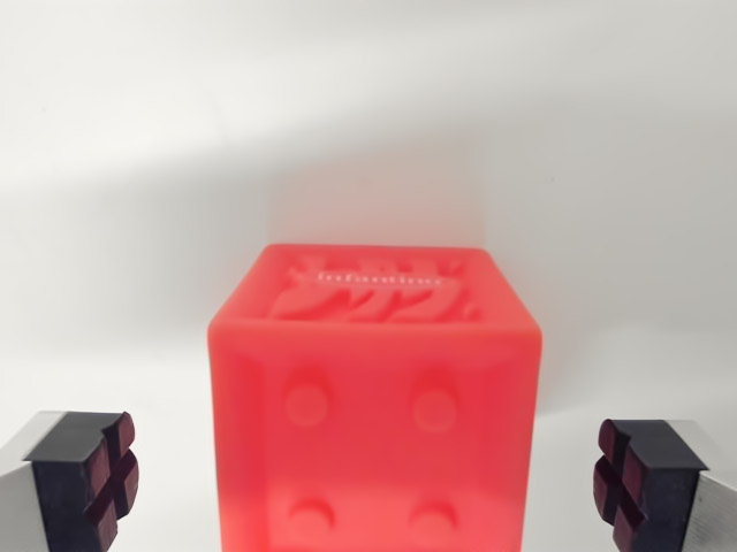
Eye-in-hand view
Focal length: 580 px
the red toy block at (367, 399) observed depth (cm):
9.8
